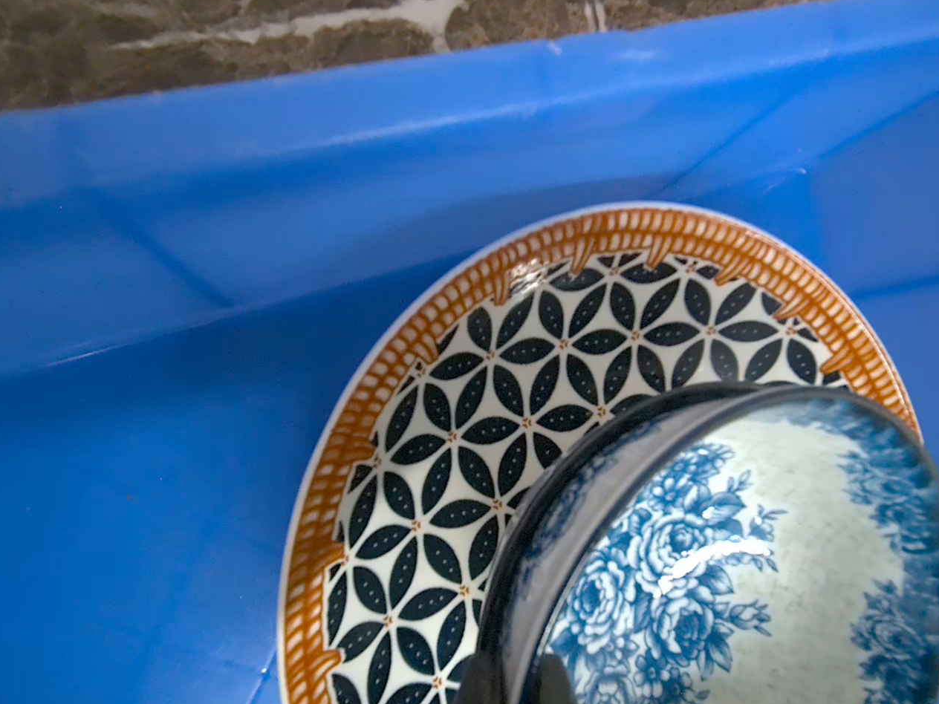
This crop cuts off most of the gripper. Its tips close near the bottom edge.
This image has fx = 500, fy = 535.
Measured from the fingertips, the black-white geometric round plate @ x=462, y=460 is 7 cm away.
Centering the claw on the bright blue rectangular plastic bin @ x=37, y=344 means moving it 12 cm to the left and 4 cm up.
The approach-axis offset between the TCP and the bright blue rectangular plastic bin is 6 cm.
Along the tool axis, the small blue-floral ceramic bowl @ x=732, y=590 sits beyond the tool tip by 4 cm.
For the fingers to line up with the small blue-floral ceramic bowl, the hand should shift 6 cm to the right.
